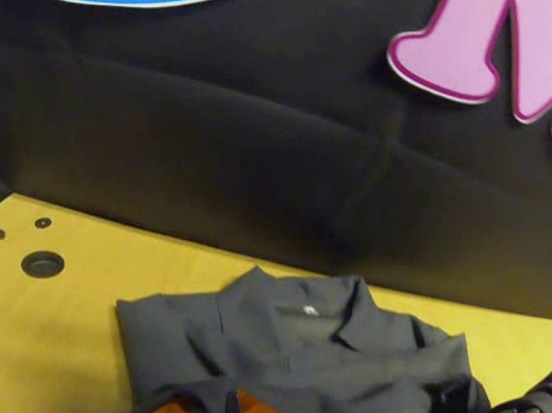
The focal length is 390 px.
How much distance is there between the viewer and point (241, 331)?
37.9 centimetres

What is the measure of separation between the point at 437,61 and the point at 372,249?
0.867 ft

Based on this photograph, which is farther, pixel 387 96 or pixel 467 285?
pixel 467 285

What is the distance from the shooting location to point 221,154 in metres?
0.385

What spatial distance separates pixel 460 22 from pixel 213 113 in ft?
0.827

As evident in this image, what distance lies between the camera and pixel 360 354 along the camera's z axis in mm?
398

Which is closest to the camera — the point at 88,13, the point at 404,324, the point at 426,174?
the point at 88,13

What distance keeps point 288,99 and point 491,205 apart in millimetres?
273

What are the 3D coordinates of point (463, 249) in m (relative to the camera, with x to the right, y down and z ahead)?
(0.246, 0.058, 0.458)

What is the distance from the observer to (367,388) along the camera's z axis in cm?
34.7

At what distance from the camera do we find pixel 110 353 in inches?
12.15

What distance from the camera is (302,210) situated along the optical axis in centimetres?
43.1

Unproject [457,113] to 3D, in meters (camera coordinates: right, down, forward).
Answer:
(0.178, -0.103, 0.336)

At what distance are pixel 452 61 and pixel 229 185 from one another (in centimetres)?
27.1

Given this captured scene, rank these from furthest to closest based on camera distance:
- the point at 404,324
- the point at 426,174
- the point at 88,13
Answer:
the point at 404,324 → the point at 426,174 → the point at 88,13

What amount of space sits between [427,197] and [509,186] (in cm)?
10.4

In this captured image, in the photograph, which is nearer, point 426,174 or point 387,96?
point 387,96

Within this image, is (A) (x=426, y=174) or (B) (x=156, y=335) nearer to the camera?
(B) (x=156, y=335)

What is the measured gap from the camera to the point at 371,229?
1.458 feet

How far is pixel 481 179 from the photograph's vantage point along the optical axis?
1.256 ft

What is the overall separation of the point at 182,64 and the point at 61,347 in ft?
1.044

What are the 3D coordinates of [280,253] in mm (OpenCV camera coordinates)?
(7, 68, 487)

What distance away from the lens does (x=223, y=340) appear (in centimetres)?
35.9
